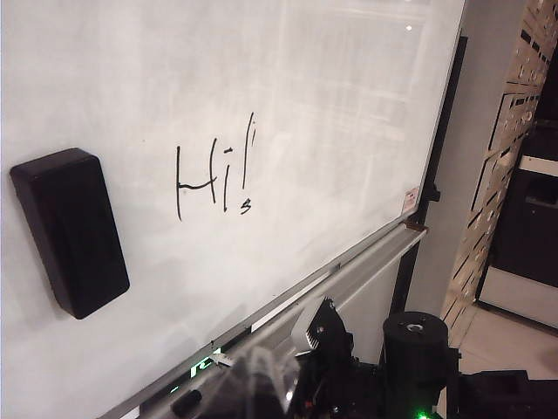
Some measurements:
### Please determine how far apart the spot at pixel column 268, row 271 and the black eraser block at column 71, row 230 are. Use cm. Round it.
33 centimetres

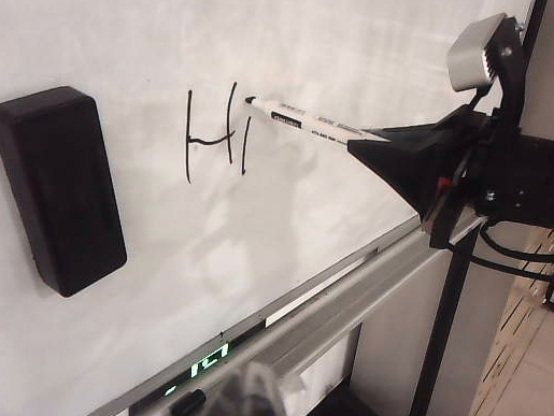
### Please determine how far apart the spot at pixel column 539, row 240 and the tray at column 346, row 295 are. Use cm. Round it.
80 centimetres

